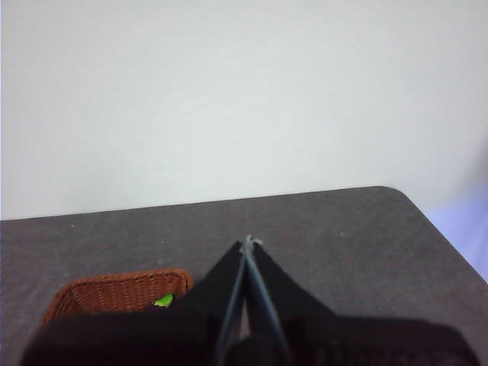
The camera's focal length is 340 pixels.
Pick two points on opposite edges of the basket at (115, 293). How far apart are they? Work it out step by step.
Real span ~ 19.7 cm
Opposite edges: (50, 303), (193, 282)
Span in the image = sqrt((193 - 50)**2 + (303 - 282)**2) = 145 px
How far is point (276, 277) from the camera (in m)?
0.099
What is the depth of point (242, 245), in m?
0.124
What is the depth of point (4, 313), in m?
0.545
